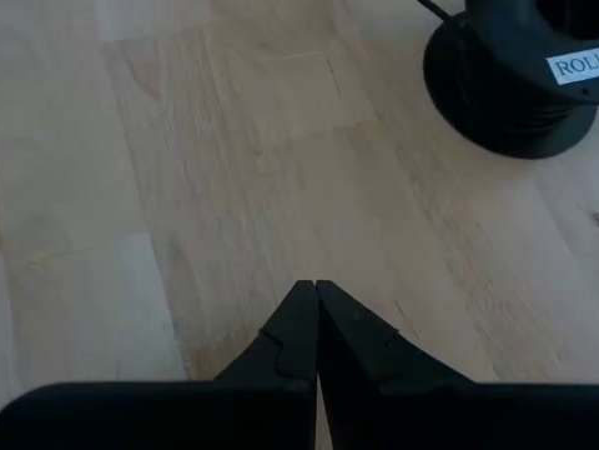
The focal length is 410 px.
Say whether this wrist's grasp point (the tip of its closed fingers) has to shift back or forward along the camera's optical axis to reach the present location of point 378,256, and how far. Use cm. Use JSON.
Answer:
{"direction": "forward", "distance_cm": 2.4}

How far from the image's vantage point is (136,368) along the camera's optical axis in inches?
4.47

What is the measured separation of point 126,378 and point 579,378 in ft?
0.45

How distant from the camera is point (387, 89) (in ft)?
0.51

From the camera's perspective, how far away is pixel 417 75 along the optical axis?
159 mm

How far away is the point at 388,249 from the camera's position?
135mm

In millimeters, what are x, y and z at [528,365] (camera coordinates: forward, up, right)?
(128, -43, 70)

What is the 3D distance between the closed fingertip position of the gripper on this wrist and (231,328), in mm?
30

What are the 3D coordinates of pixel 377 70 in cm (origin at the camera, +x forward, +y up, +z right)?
(15.8, 5.9, 3.0)

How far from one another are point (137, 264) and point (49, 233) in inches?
1.18

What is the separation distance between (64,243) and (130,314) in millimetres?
31

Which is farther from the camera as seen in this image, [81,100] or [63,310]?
[81,100]

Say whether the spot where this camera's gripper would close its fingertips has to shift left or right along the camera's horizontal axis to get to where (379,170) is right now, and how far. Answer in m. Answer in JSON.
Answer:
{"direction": "right", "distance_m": 0.023}

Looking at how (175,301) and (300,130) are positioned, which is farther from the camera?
(300,130)

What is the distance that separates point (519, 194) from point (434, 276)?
1.82 inches

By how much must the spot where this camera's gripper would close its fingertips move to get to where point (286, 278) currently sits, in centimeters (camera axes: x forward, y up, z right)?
(1.8, 0.2, -0.9)

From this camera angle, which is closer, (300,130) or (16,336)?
(16,336)

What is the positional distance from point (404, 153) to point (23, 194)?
12.9cm

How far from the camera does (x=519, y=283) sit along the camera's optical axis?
0.14m

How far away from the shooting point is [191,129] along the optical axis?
14.0 cm

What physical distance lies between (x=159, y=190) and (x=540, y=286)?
129 mm

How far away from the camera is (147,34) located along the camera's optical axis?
151mm

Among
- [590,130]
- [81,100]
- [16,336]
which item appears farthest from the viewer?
[590,130]

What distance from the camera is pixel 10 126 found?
132 mm

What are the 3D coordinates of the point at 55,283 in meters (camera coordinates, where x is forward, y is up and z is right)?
(0.118, -0.017, -0.074)

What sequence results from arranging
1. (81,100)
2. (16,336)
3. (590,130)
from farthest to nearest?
(590,130) → (81,100) → (16,336)

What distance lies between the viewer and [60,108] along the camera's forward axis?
0.14 m
